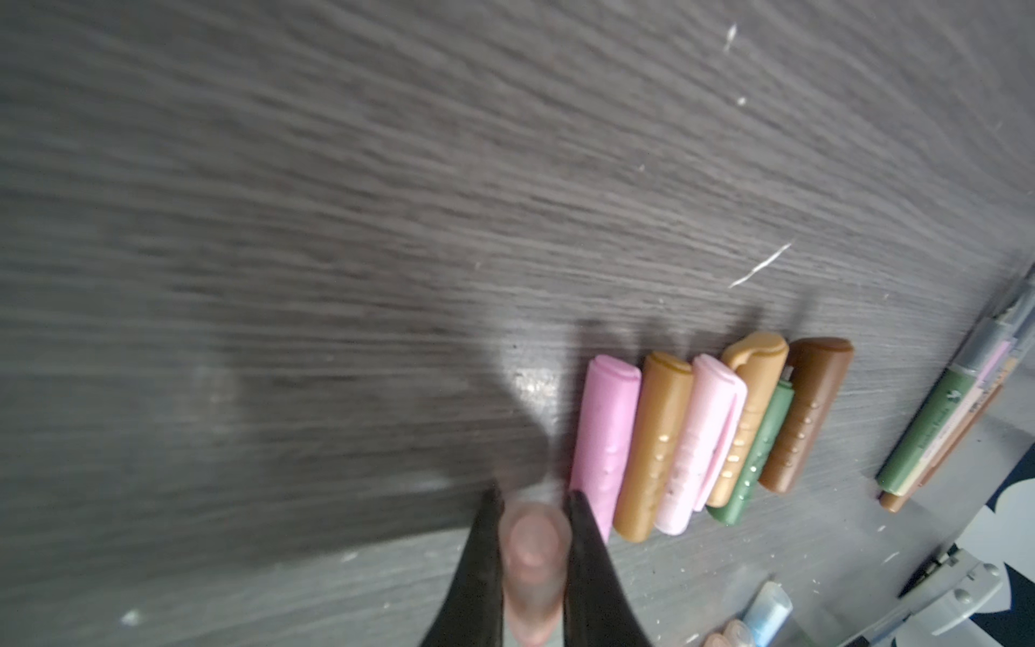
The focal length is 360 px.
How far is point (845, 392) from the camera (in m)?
0.161
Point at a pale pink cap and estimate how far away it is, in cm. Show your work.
Location: (532, 565)
Opposite edges: (502, 569), (566, 577)
Span in the image = √((566 - 502)² + (577 - 569)²) = 64 px
Actual span ≈ 1.2 cm
Distance from the camera = focal length × actual span / span in the image = 360 × 1.2 / 64 = 6.8 cm
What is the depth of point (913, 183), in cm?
12.0
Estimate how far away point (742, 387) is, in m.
0.101
